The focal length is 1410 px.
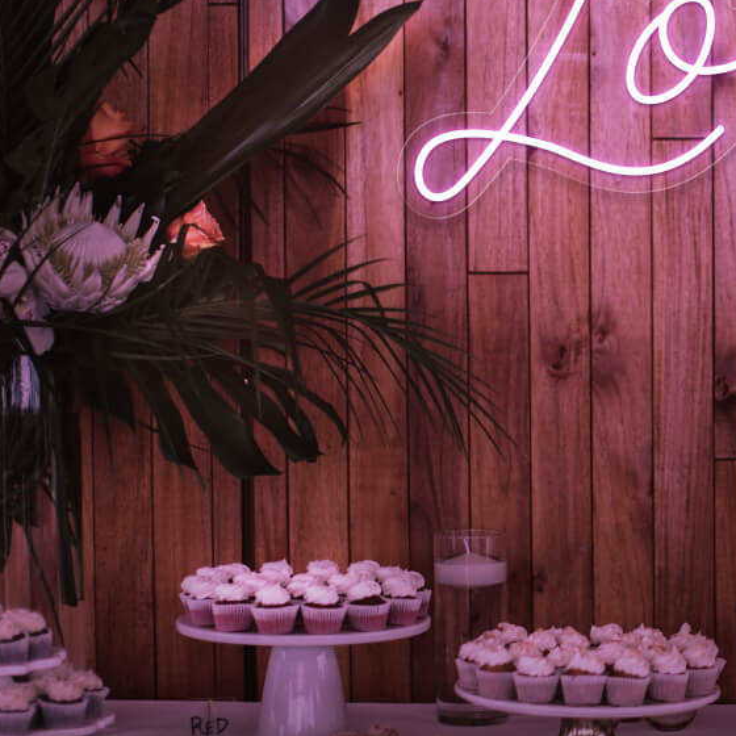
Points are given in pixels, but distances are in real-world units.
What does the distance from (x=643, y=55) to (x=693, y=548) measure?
2.86 ft

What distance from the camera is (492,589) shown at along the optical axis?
2.21m

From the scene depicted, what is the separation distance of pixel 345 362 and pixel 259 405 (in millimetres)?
359

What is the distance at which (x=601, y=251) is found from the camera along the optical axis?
247 cm

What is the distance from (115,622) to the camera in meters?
2.58

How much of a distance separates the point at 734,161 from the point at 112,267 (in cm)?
113

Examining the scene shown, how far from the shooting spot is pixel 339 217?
8.29ft

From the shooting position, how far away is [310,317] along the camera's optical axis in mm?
2452

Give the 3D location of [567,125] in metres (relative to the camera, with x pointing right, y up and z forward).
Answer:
(0.35, 0.43, 2.47)

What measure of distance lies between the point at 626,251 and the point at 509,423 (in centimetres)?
37

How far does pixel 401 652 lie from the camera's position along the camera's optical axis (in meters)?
2.53

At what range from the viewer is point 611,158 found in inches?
97.0

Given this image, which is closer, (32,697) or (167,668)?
(32,697)

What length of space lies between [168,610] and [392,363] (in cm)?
60

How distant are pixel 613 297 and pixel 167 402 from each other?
863 millimetres

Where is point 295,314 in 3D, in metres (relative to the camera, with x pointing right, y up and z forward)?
(-0.12, 0.09, 2.27)

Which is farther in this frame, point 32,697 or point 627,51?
point 627,51

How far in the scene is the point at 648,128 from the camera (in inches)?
96.5

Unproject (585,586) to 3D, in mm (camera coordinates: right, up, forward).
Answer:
(385, -388, 2489)

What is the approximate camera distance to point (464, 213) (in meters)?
2.50
